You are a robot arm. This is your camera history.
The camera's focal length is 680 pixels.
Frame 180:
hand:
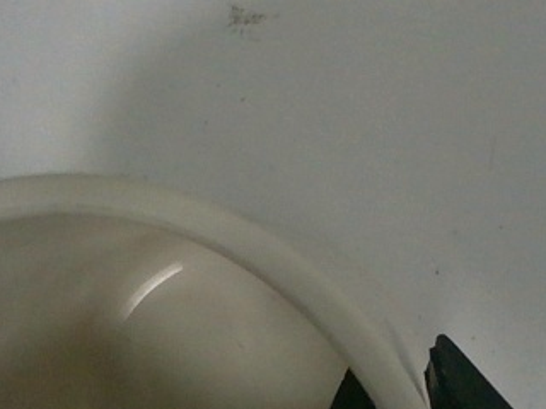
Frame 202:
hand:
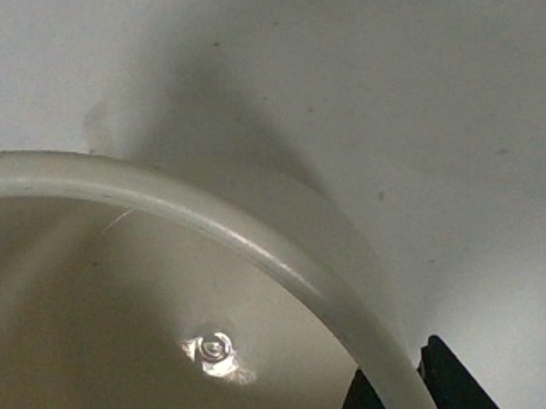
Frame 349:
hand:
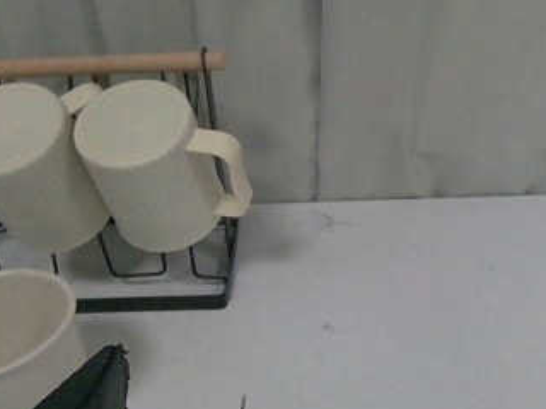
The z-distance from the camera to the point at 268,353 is nineteen inches.
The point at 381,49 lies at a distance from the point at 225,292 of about nine inches.
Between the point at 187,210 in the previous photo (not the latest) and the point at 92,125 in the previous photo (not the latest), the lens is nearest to the point at 187,210 in the previous photo (not the latest).
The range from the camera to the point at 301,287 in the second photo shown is three inches.
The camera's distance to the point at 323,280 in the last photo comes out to twenty-one inches.
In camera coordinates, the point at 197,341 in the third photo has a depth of nineteen inches.
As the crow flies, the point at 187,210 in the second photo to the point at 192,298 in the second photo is three inches.
